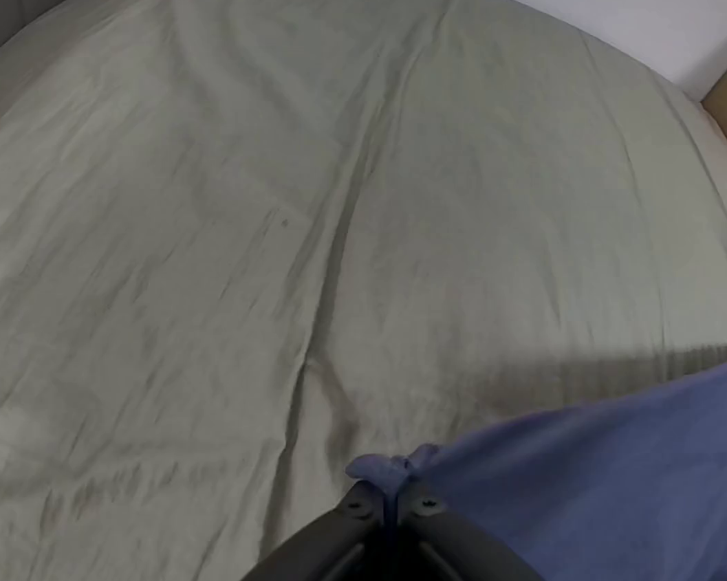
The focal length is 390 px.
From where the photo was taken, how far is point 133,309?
0.620 ft

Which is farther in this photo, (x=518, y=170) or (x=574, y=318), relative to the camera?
(x=518, y=170)

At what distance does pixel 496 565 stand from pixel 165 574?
0.502ft

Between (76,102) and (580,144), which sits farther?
(580,144)

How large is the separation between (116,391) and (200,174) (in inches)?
5.80

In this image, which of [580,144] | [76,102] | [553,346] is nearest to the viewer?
[553,346]

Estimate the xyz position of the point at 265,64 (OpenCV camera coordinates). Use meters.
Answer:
(-0.093, -0.213, 0.324)

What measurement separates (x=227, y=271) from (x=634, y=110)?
633 millimetres

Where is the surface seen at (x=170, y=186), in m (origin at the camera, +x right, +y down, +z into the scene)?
(-0.126, -0.070, 0.233)

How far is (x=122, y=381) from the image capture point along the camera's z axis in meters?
0.17

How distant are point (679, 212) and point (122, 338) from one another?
53.4 cm

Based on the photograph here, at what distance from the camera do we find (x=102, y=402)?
162mm

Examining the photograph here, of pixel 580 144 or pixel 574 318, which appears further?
pixel 580 144

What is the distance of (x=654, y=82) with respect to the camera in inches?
25.39

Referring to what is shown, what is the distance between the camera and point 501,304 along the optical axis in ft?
0.76

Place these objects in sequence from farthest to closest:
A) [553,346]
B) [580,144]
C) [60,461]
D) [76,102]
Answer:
[580,144], [76,102], [553,346], [60,461]

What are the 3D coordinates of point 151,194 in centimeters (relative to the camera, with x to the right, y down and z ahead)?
(-13.8, -6.4, 22.8)

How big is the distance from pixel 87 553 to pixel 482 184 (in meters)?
0.34

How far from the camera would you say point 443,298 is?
0.23 metres

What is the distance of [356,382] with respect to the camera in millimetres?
191

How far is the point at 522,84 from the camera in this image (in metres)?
0.40

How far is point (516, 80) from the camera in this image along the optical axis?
404 millimetres

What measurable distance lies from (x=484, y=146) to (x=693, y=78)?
0.99 meters
